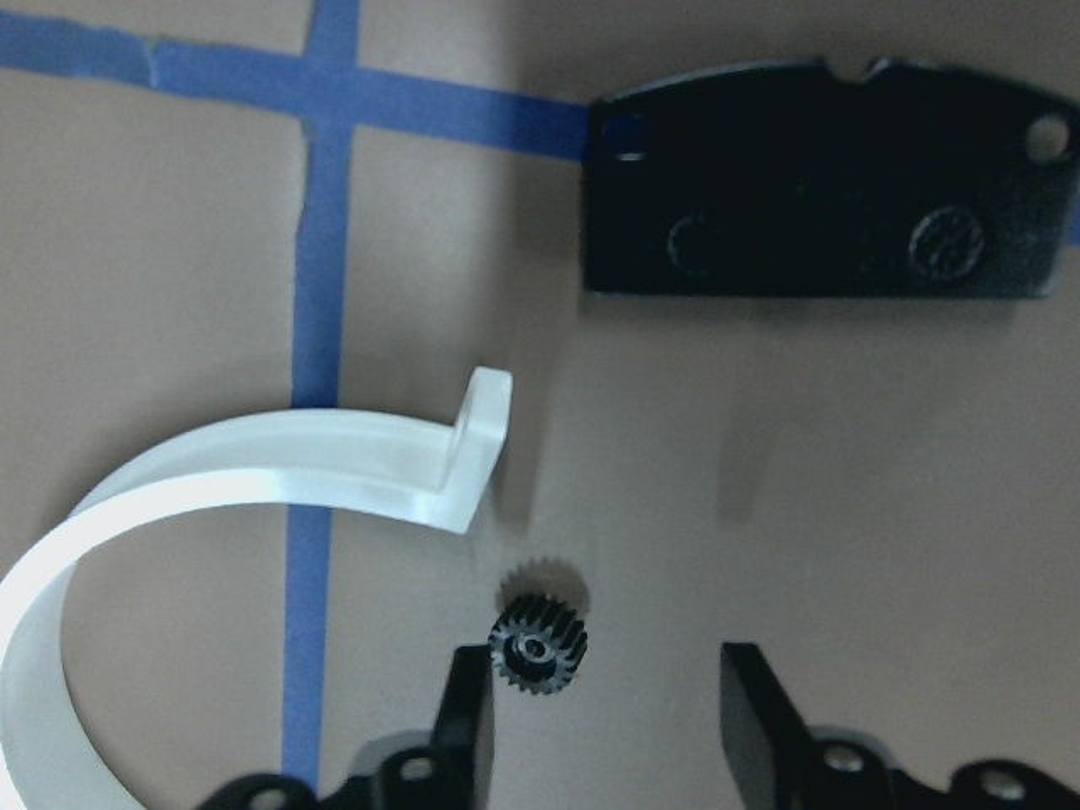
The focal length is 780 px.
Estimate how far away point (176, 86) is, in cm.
14.1
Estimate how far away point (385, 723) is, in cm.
20.5
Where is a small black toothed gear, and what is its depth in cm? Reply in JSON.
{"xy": [537, 640], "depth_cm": 18.6}
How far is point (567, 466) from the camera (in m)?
0.175
